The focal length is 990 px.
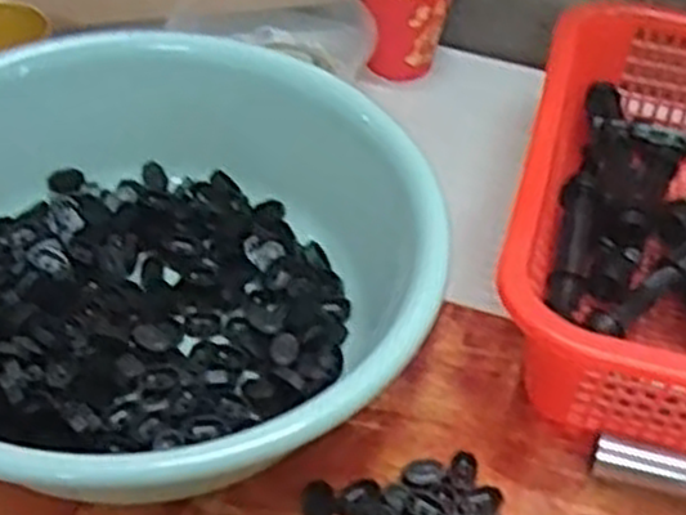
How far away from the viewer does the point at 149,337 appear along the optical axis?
0.53m

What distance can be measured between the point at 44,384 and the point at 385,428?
0.18 meters

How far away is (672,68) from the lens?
68.8 cm

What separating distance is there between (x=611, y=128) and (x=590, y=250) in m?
0.11

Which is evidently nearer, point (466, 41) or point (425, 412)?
point (425, 412)

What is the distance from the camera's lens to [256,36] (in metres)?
0.74

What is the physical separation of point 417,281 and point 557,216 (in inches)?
6.20

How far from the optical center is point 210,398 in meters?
0.51

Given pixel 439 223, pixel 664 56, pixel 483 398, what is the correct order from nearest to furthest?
pixel 439 223 < pixel 483 398 < pixel 664 56

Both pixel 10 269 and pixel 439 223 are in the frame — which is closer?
pixel 439 223

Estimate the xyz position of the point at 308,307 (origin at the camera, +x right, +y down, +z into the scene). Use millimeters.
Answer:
(-19, 27, 546)

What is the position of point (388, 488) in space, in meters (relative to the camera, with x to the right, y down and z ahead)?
(0.022, 0.113, 0.482)

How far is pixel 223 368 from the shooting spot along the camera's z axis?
517mm

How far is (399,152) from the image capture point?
1.642ft

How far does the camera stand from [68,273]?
1.823 feet

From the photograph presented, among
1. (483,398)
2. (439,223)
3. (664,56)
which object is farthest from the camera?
(664,56)

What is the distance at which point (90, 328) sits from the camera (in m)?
0.53

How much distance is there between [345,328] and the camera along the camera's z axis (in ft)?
1.78

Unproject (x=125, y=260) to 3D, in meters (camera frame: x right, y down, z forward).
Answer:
(-0.125, 0.002, 0.566)

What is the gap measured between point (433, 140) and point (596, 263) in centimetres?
15.5

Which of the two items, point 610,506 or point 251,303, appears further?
point 251,303

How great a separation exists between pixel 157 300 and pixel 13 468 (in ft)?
0.65

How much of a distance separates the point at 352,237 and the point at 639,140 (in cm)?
23.1
